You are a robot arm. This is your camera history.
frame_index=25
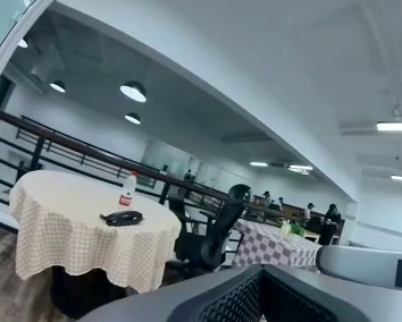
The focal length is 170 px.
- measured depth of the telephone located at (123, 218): 0.76 metres
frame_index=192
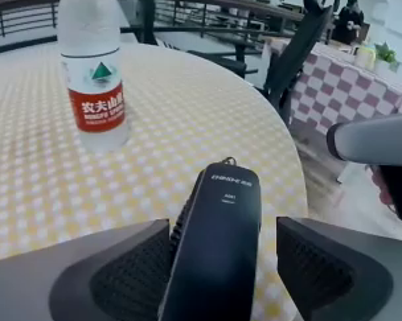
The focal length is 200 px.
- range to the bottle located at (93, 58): 0.16 metres
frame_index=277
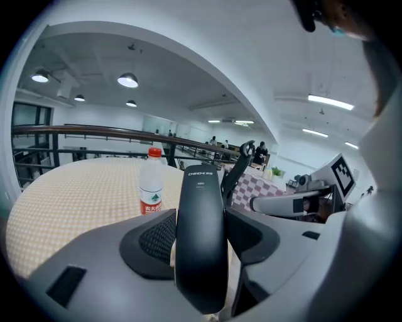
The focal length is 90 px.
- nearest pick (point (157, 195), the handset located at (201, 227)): The handset located at (201, 227)
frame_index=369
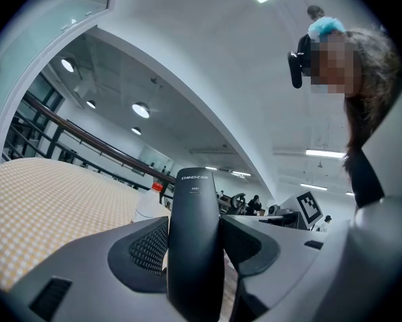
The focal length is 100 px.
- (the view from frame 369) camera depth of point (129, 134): 4.96 metres
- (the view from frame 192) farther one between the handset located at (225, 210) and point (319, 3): Point (319, 3)
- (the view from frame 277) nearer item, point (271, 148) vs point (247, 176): Point (247, 176)
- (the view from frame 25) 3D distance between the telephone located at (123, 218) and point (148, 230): 0.13 metres
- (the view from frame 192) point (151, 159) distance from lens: 0.25 metres
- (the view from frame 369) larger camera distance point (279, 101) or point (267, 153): Point (267, 153)
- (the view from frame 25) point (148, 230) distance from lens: 0.82 metres
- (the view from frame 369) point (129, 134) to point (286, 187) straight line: 9.18 metres
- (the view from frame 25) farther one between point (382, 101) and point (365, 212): Point (365, 212)
